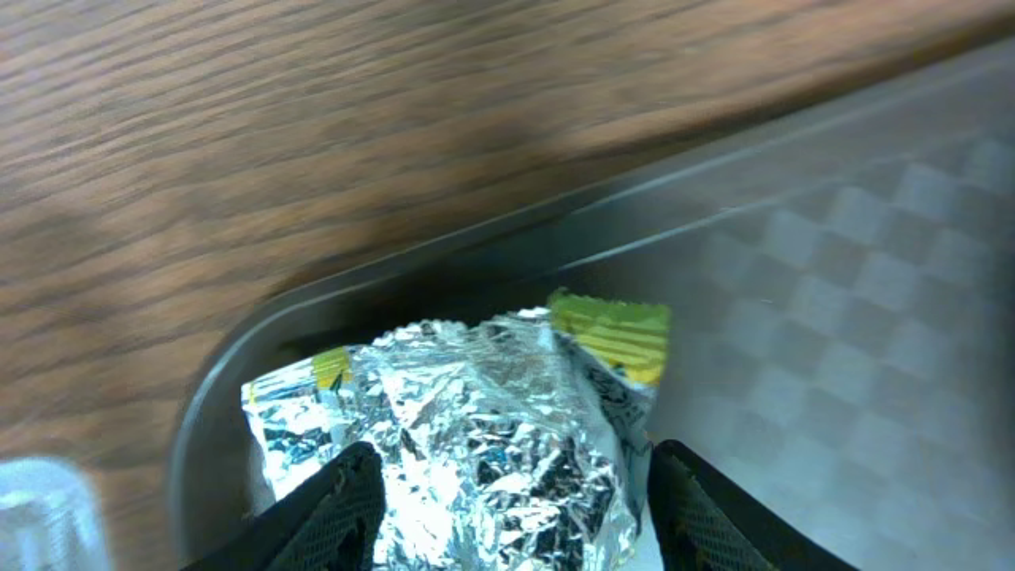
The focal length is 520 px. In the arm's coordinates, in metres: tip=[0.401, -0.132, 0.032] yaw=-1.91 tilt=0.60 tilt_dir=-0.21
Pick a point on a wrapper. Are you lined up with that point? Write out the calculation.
Wrapper: at (495, 406)
Spot straight below the gripper: (506, 468)
Error right in the image ≈ -0.002 m
Error up in the image ≈ 0.011 m
Image right, in the arm's axes = (cos(yaw), sin(yaw)) = (cos(-1.91), sin(-1.91)) = (-0.333, -0.943)
Image up, in the arm's axes = (-sin(yaw), cos(yaw)) = (0.943, -0.333)
Move = error right * image right + error up * image up = -0.002 * (-0.333, -0.943) + 0.011 * (0.943, -0.333) = (0.011, -0.002) m
Goal = tip + move = (0.401, -0.132) + (0.011, -0.002) = (0.412, -0.134) m
Distance to move = sqrt(0.011^2 + (-0.002)^2) = 0.011 m
Lined up (within 0.02 m)? 0.011 < 0.02, so yes
